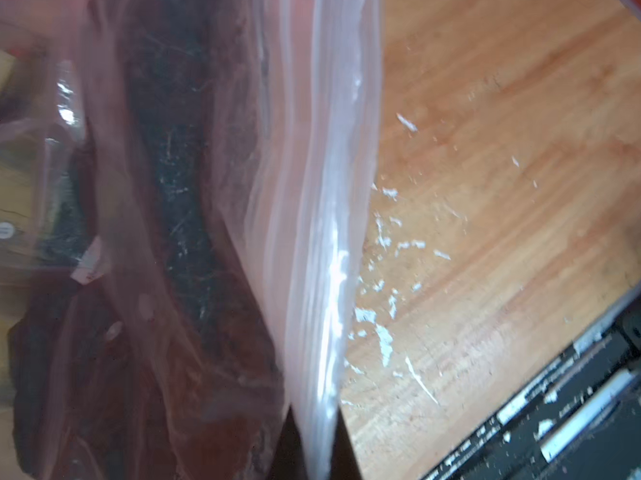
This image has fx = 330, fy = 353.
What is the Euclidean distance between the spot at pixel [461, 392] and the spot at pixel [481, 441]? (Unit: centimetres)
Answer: 4.6 cm.
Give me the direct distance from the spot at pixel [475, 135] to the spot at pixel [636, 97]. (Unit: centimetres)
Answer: 22.5 cm.
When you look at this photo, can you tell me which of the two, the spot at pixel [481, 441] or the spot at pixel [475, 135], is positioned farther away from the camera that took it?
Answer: The spot at pixel [475, 135].
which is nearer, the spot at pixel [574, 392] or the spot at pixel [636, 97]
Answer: The spot at pixel [574, 392].
